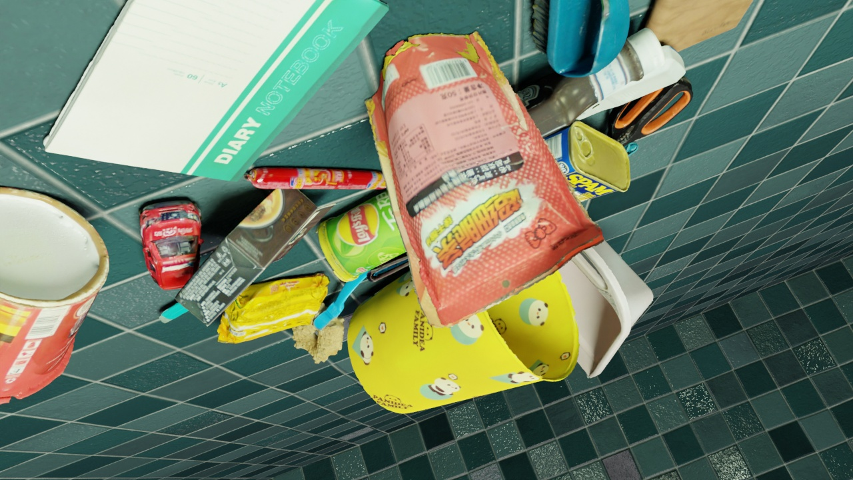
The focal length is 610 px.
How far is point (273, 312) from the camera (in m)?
0.76
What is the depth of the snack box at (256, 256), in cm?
57.5
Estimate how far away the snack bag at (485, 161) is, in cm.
44.1
